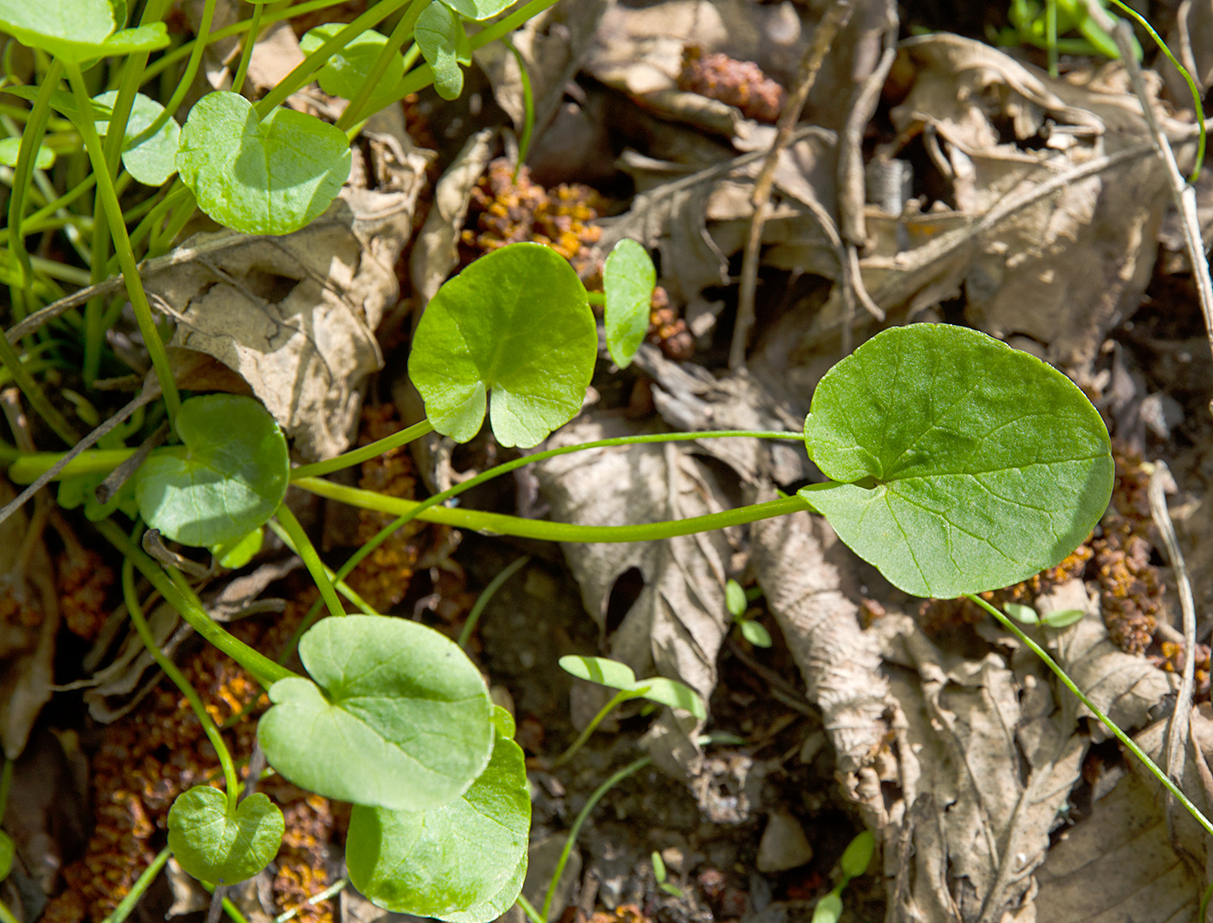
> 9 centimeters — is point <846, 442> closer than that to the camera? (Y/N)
N
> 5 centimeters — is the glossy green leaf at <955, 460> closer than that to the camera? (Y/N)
N
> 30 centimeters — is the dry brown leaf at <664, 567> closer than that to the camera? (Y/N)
Y
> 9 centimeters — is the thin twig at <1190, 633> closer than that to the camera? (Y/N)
N
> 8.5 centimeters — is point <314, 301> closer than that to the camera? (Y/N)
N
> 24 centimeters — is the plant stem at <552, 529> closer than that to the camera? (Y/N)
Y
